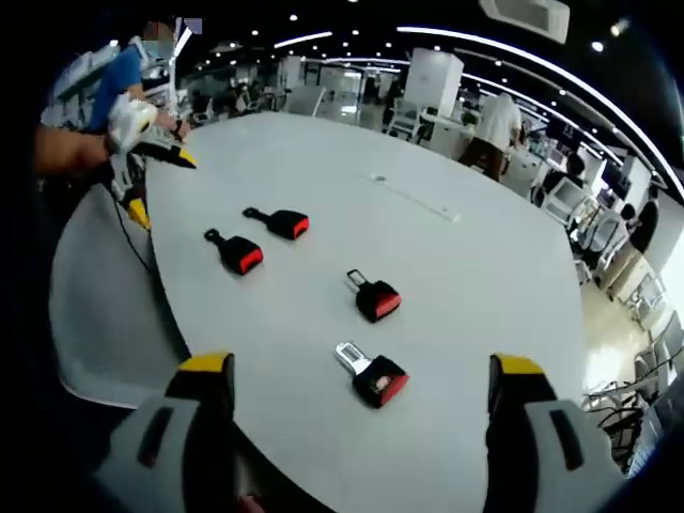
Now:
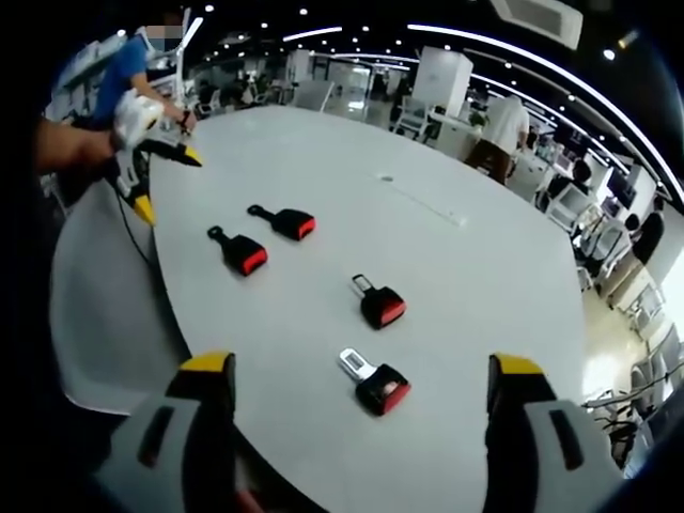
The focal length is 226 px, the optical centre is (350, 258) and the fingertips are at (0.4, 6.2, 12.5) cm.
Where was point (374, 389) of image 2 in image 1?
[371, 382]
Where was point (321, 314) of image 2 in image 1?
[317, 310]
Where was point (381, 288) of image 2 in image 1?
[375, 281]
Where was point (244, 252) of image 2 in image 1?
[240, 252]
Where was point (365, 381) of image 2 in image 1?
[361, 374]
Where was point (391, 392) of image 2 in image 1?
[387, 385]
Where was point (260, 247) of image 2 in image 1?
[255, 247]
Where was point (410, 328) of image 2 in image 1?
[406, 321]
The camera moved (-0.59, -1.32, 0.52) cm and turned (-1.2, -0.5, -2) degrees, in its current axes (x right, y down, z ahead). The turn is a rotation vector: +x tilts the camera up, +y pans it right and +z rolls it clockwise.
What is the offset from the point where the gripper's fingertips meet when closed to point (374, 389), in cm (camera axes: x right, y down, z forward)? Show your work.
Same point in image 1: (371, 382)
Lens distortion: too large to triangulate
Estimated depth ≈ 20.8 cm
Right of the camera ≈ 2.5 cm
Down from the camera ≈ 13.7 cm
Offset = (right, down, depth) − fingertips = (2.5, 13.7, 20.8) − (0.4, 6.2, 12.5) = (2.1, 7.5, 8.3) cm
Between the fingers? no
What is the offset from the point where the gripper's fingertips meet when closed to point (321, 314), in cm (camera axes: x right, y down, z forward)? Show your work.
Same point in image 1: (317, 310)
Lens distortion: too large to triangulate
Estimated depth ≈ 29.8 cm
Right of the camera ≈ -4.0 cm
Down from the camera ≈ 7.6 cm
Offset = (right, down, depth) − fingertips = (-4.0, 7.6, 29.8) − (0.4, 6.2, 12.5) = (-4.4, 1.4, 17.3) cm
Between the fingers? no
